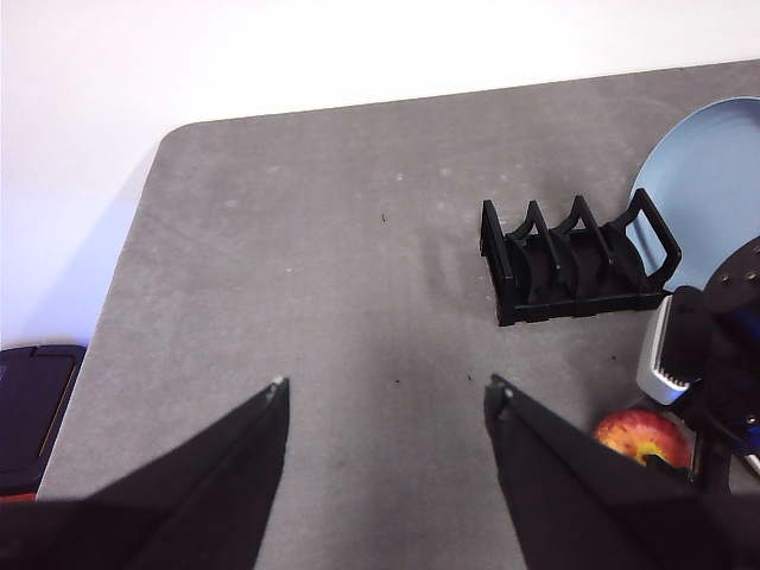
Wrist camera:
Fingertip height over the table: 366 mm
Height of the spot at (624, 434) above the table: 67 mm
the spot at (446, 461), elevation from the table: 0 mm
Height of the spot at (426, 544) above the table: 0 mm
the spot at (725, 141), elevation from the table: 128 mm
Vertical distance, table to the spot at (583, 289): 21 mm
